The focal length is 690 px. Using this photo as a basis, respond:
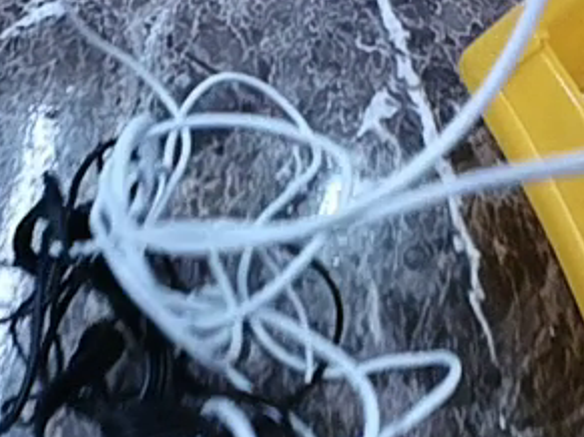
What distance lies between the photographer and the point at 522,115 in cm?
18.7

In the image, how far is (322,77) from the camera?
8.91 inches

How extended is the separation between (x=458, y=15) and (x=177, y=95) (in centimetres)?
10.8

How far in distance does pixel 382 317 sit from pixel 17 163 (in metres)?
0.12

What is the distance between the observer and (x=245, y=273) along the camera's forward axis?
0.640ft

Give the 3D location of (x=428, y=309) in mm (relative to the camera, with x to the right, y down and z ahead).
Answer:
(40, 26, 197)

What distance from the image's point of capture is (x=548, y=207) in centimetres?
18.1

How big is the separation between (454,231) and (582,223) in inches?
1.74

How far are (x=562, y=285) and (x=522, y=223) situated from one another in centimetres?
2.4

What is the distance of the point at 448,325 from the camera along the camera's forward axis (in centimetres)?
19.6

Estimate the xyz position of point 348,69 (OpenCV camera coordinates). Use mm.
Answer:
(19, -50, 229)

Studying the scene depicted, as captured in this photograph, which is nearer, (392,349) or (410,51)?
(392,349)

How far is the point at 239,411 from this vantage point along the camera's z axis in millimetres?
176

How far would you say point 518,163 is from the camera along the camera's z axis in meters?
0.19

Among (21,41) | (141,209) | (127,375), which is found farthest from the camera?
(21,41)

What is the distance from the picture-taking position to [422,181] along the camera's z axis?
21.3 centimetres

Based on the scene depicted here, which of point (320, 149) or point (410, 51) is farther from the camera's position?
point (410, 51)

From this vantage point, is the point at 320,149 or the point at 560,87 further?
the point at 320,149

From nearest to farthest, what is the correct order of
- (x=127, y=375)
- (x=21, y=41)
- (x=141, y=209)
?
1. (x=127, y=375)
2. (x=141, y=209)
3. (x=21, y=41)

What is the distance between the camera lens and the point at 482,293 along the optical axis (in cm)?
20.1

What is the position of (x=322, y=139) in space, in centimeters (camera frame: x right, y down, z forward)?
(1.0, -2.5, 21.6)

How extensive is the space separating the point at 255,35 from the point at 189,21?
0.02 metres

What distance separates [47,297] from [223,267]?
2.02 inches
